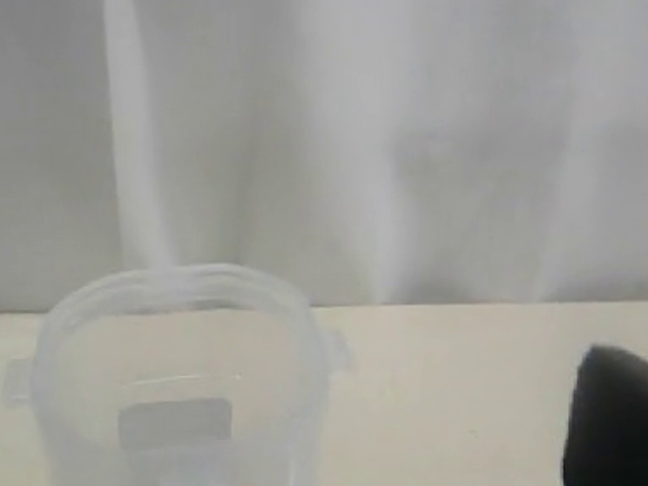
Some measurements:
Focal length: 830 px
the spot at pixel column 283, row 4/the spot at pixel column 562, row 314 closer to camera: The spot at pixel column 283, row 4
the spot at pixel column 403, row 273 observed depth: 0.52 meters
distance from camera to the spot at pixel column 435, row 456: 0.42 meters
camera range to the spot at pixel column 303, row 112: 0.45 meters
